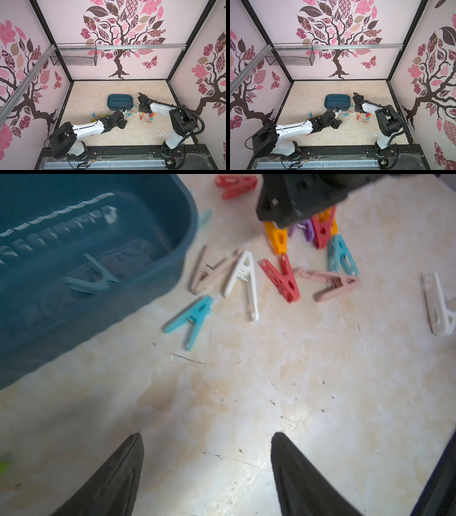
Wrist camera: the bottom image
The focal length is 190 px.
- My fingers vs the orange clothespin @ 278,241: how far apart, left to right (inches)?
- right: 4 inches
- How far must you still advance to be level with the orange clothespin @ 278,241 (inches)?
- 8 inches
